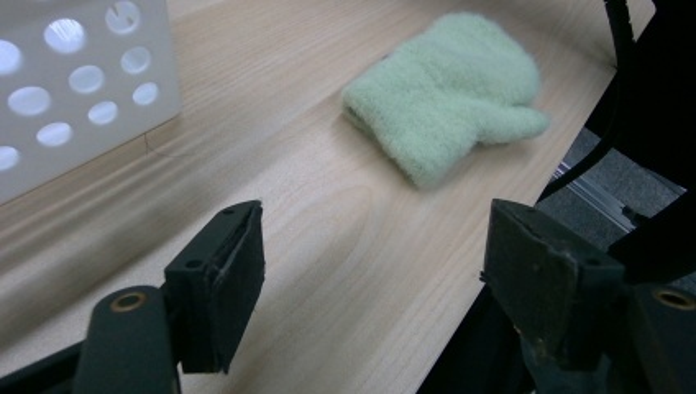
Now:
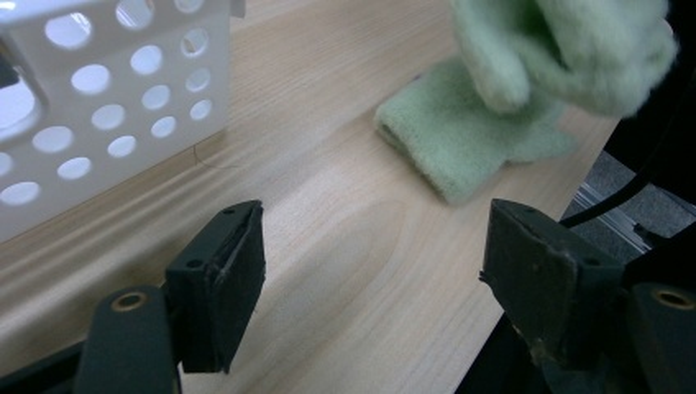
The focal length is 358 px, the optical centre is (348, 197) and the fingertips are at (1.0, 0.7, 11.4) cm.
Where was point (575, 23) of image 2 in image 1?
out of view
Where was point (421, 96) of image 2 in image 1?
[387, 75]
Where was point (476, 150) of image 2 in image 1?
[446, 131]
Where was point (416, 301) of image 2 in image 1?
[382, 291]
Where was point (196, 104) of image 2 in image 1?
[138, 87]
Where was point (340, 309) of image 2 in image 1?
[300, 302]
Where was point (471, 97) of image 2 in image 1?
[441, 76]
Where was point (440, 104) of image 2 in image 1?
[408, 84]
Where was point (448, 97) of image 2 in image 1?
[417, 76]
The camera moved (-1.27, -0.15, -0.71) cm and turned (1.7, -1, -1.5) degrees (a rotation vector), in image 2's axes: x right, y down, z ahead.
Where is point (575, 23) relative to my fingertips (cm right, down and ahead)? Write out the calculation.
Match in image 1: out of view, so can't triangulate
Depth ≈ 12.0 cm
Right of the camera = (x − centre x) × depth / focal length = (575 − 348) × 12.0 / 358 = 7.6 cm
Down from the camera = (y − centre y) × depth / focal length = (23 − 197) × 12.0 / 358 = -5.8 cm
From the fingertips = (right, down, depth) − fingertips = (7.6, -5.8, 12.0) − (1.0, 0.7, 11.4) = (6.6, -6.5, 0.6) cm
Between the fingers? no
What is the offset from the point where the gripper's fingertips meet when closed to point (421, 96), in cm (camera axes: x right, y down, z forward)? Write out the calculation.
Match in image 1: (387, 75)
Lens distortion: small
With the camera's turn undone = (387, 75) rotated by (-1.7, 1, 1.5) degrees = (396, 88)
Shift in x = 396 − 421 = -25 px
Pixels from centre = 396 − 348 = 48 px
Depth = (focal length × move right − pixels from centre × move ahead) / shift = (358 × (-1.27) − 48 × (-0.71)) / (-25) = (-454.66 − (-34.08)) / (-25) = -420.58 / (-25) = 16.8 cm
Right of the camera = (x − centre x) × depth / focal length = (421 − 348) × 16.8 / 358 = 3.4 cm
Down from the camera = (y − centre y) × depth / focal length = (96 − 197) × 16.8 / 358 = -4.7 cm
From the fingertips = (right, down, depth) − fingertips = (3.4, -4.7, 16.8) − (1.0, 0.7, 11.4) = (2.4, -5.4, 5.4) cm
Between the fingers? no
